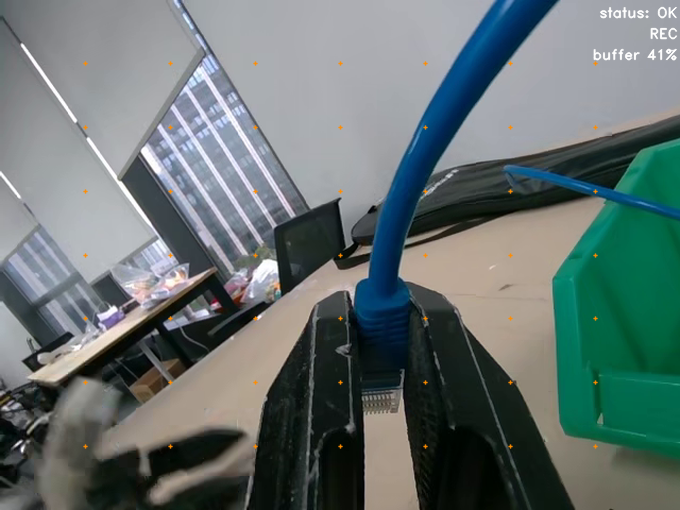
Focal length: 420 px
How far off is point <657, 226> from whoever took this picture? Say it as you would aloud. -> eight inches
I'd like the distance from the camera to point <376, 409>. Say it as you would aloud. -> four inches
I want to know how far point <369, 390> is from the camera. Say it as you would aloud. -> three inches
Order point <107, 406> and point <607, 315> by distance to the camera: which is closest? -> point <607, 315>
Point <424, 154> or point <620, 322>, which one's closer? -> point <424, 154>
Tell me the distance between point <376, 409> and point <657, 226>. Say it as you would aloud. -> eight inches
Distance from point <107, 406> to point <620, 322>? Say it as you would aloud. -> eleven inches
